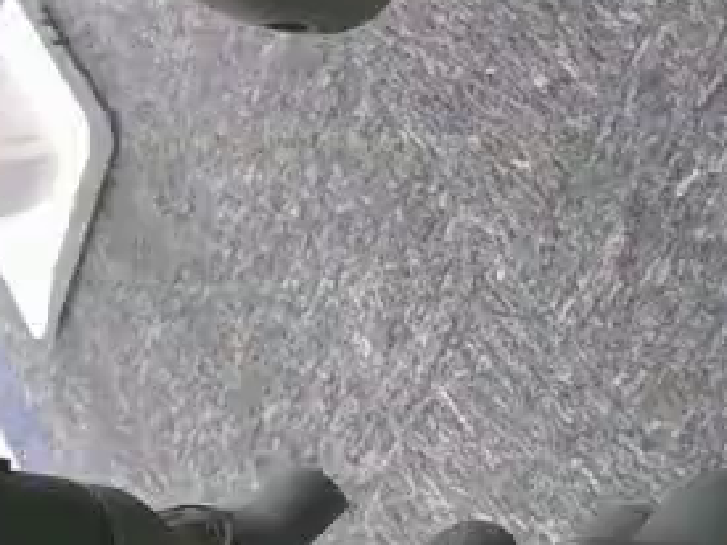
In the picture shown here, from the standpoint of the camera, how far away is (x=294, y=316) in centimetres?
102.6

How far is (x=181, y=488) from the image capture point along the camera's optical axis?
1.219 m

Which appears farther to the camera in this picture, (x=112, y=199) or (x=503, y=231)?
(x=112, y=199)

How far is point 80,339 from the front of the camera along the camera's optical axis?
54.02 inches

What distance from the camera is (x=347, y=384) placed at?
975 millimetres

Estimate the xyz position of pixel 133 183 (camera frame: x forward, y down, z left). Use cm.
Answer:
(123.3, -9.0, 23.8)

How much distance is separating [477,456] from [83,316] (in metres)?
0.659

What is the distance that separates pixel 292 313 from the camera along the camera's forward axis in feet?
3.383

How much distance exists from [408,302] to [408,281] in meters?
0.017

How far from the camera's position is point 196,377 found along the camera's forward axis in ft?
3.837

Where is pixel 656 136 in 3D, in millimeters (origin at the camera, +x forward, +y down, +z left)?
(706, -84, -182)

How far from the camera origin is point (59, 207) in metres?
1.348

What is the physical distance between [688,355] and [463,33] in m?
0.288

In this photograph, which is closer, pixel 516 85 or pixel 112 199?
pixel 516 85

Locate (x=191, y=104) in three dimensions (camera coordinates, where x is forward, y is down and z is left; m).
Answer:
(1.130, -0.158, 0.162)

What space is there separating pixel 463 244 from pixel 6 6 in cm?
79.7

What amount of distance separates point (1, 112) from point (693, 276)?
936 millimetres

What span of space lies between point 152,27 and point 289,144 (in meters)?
0.253

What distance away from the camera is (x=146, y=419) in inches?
49.89

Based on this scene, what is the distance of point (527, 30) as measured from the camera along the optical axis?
0.784 meters
